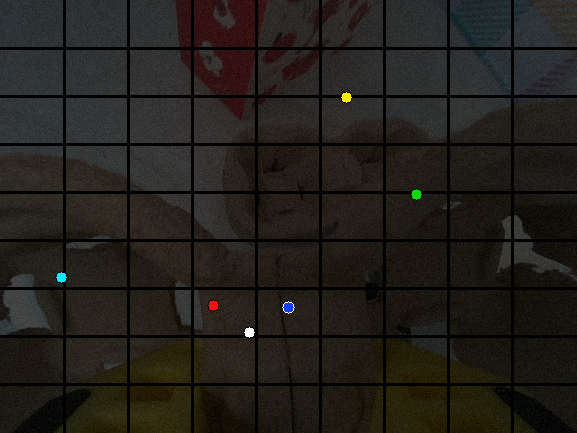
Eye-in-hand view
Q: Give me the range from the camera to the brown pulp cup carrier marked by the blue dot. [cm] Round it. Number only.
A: 6
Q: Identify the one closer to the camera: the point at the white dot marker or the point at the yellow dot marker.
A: point at the white dot marker
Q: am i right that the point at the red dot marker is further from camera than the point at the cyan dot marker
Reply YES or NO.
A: NO.
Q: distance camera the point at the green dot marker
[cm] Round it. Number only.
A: 6
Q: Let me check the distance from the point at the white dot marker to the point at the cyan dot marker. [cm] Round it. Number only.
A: 6
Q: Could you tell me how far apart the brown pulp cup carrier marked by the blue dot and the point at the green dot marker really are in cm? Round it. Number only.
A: 3
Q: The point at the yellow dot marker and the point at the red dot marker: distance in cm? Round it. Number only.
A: 45
